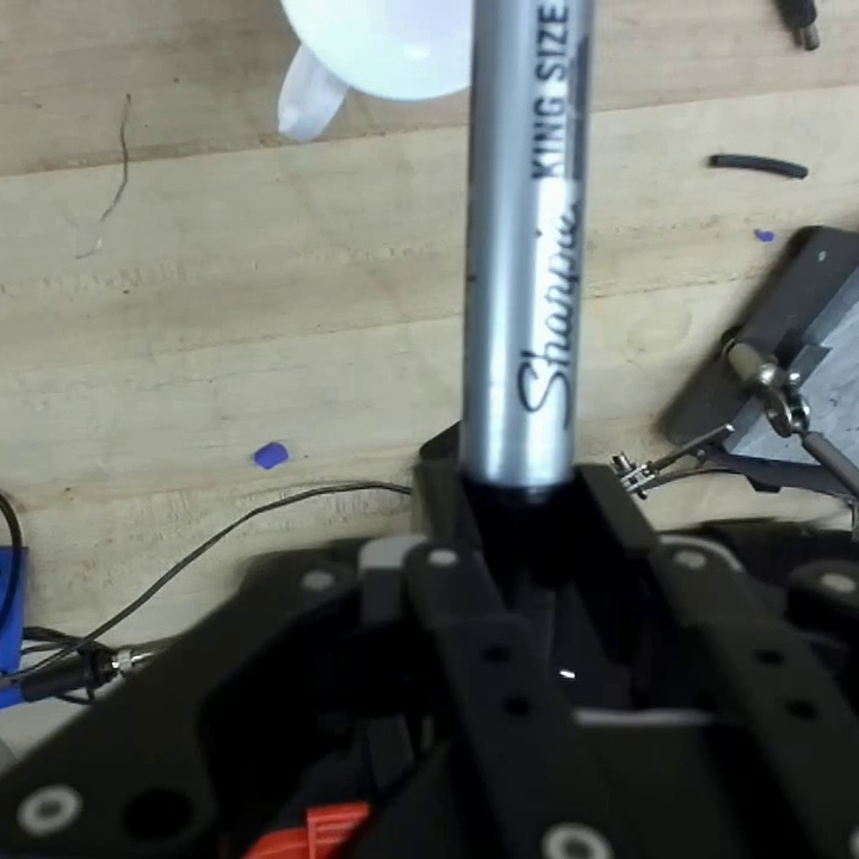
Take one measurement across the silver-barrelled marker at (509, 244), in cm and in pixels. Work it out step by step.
True span: about 2.0 cm
Edge pixels: (467, 243), (582, 247)
Span in the image = sqrt((582 - 467)^2 + (247 - 243)^2) = 115 px
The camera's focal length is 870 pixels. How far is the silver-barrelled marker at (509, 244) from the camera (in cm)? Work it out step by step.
Distance = focal length * true span / span in the image = 870 * 2.0 / 115 = 15.1 cm
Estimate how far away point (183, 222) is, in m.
0.34
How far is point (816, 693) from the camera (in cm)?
9.2
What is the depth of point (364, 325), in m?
0.40
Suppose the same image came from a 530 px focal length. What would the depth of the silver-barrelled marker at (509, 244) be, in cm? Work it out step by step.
Distance = focal length * true span / span in the image = 530 * 2.0 / 115 = 9.2 cm
